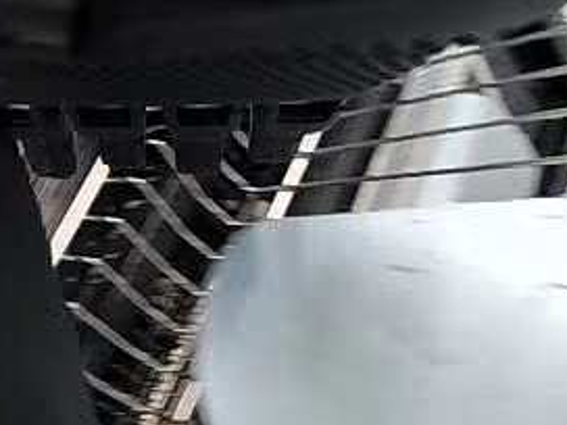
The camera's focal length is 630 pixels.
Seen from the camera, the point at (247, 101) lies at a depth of 8.8cm.
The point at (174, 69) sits 7.3cm from the camera.
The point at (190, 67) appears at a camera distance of 7.3cm.
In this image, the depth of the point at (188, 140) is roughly 12.9cm.
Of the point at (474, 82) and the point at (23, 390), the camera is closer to the point at (23, 390).
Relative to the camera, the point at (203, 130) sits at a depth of 12.5cm.
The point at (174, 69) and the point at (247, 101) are 1.7cm apart.
